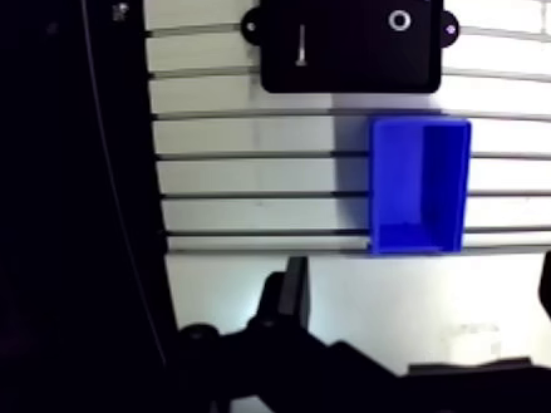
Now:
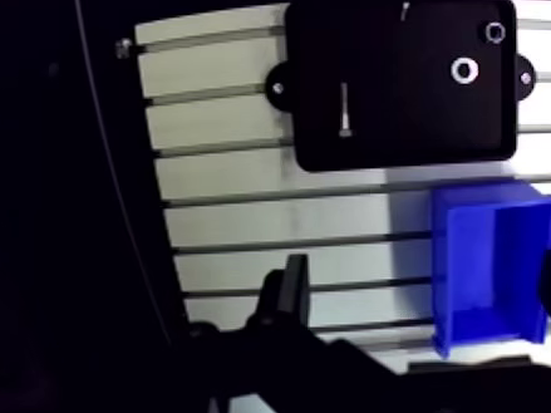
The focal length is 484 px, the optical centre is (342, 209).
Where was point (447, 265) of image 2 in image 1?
[375, 170]
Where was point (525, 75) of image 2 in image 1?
[450, 27]
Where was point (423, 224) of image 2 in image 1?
[362, 144]
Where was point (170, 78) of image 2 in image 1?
[167, 15]
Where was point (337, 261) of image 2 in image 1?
[289, 172]
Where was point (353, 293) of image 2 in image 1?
[301, 201]
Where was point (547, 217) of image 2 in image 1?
[461, 140]
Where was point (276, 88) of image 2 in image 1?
[250, 26]
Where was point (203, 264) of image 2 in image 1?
[181, 170]
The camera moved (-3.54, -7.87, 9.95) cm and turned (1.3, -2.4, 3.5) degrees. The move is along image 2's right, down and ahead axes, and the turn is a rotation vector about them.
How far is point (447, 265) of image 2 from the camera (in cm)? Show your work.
Match in image 1: (375, 170)
Lens distortion: small
Without the rotation = (375, 170) rotated by (-1.3, 2.4, -3.5) degrees = (393, 178)
Disparity in y = 178 - 265 = -87 px
Pixels from centre = 178 - 209 = -31 px
Depth = (focal length · move down - pixels from centre · move ahead) / disparity = (484 · (-7.87) - (-31) · 9.95) / (-87) = (-3809.08 - (-308.45)) / (-87) = -3500.63 / (-87) = 40.2 cm
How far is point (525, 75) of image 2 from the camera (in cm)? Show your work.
Match in image 1: (450, 27)
Lens distortion: too large to triangulate
Depth by eye ≈ 40.0 cm
